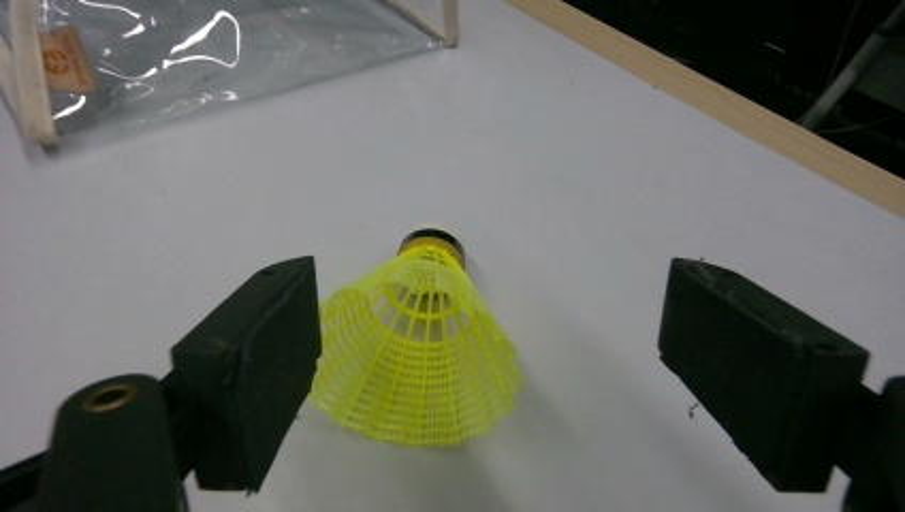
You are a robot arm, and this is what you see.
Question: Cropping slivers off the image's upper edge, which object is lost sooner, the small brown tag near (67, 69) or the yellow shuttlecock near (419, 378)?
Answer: The small brown tag.

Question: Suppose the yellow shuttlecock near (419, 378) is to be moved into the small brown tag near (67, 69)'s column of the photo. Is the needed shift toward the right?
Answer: No.

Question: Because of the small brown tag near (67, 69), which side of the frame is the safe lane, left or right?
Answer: Right.

